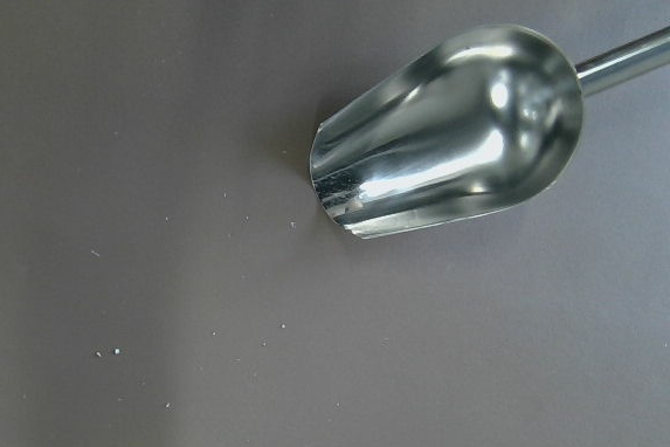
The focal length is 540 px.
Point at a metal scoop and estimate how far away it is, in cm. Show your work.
Location: (448, 130)
Endpoints: (461, 36), (528, 198)
Apparent size = √((528 − 461)² + (198 − 36)²) = 175 px
True size ≈ 9.9 cm
Depth = focal length × true size ÷ apparent size = 540 × 9.9 ÷ 175 = 30.5 cm
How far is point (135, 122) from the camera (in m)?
0.319
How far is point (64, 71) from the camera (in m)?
0.312
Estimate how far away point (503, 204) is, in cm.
31.9
